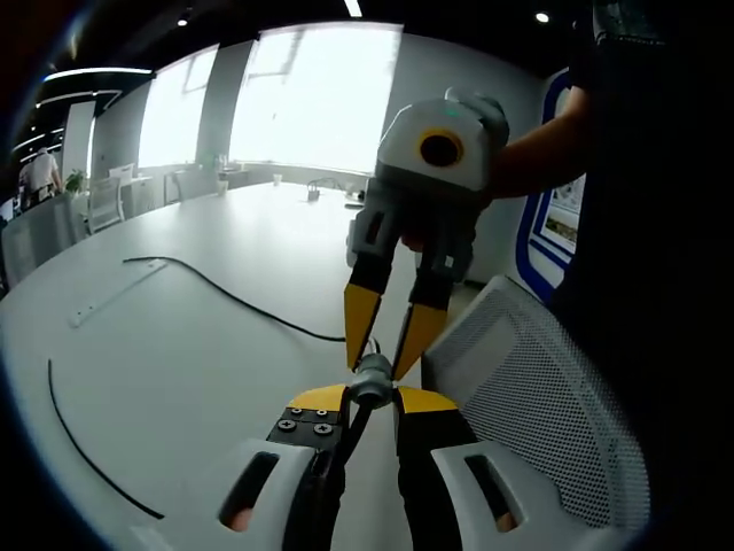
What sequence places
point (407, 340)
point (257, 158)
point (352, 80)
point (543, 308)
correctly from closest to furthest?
point (407, 340) → point (543, 308) → point (352, 80) → point (257, 158)

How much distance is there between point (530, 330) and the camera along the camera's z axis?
0.21 metres

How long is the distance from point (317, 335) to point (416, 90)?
240.4 cm

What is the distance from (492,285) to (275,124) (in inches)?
114.14

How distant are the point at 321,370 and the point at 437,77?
2548 millimetres

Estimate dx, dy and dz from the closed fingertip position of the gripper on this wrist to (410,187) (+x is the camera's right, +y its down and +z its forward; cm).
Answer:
(2.3, -12.2, 4.6)

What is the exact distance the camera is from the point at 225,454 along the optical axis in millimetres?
156

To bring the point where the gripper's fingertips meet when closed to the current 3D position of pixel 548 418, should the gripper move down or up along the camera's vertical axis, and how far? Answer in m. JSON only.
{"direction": "down", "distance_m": 0.064}

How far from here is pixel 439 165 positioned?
135 millimetres

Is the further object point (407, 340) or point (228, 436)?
point (228, 436)

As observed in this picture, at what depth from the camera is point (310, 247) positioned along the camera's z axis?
659 millimetres

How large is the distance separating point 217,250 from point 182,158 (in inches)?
138.63

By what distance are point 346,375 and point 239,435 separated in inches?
6.12

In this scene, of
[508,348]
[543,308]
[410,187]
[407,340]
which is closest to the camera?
[407,340]

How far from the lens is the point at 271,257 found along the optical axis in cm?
55.2

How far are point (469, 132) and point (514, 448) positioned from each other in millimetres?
253

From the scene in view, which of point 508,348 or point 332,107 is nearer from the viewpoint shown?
point 508,348

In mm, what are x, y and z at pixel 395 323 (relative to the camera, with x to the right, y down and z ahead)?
(39, 77, 414)

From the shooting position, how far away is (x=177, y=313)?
301 millimetres

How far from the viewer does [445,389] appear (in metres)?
0.28

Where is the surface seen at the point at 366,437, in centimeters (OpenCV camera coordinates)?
(-0.6, 16.8, 21.7)

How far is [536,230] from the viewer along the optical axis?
1.61 meters

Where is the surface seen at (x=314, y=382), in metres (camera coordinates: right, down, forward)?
(-0.070, 0.127, 0.272)

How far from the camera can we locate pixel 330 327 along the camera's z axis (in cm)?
37.2

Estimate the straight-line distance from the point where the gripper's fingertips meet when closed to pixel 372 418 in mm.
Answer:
159

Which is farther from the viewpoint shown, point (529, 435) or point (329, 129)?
point (329, 129)

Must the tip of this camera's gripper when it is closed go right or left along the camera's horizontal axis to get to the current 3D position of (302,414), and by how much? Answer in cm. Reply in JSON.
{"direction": "left", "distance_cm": 3.1}
